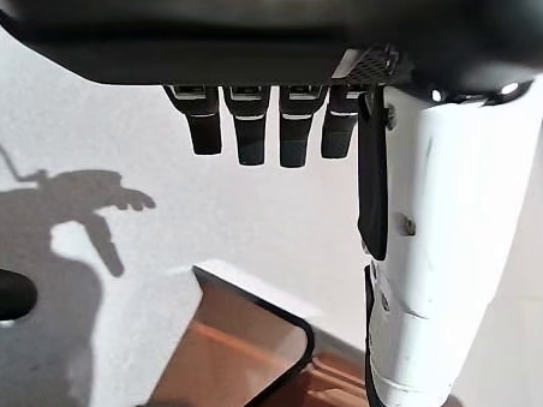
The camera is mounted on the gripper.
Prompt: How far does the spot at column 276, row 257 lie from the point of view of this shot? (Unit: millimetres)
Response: 719 millimetres

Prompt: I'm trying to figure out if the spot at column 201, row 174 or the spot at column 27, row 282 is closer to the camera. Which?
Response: the spot at column 27, row 282

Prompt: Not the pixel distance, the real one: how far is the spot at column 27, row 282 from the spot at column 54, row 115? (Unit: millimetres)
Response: 230 millimetres

